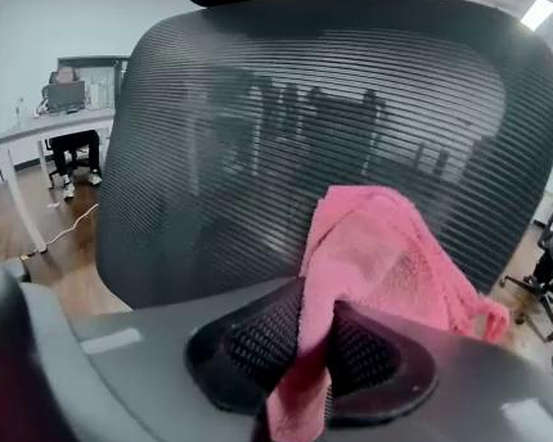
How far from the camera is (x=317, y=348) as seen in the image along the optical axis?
0.319 feet

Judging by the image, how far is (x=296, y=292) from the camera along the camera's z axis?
102 millimetres

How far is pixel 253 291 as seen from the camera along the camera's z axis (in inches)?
3.67

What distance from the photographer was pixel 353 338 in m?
0.078

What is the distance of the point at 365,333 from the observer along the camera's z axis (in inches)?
2.75

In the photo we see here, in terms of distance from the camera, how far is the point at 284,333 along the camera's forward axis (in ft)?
0.308

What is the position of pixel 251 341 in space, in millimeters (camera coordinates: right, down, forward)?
(-11, 47, 73)

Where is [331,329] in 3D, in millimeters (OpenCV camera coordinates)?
(27, 59, 97)

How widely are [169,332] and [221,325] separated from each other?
1.7 centimetres

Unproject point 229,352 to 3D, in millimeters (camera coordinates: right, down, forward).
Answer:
(-16, 43, 60)

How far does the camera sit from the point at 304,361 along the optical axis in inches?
3.87

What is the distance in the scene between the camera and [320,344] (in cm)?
9.7

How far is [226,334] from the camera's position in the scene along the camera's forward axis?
0.202 ft
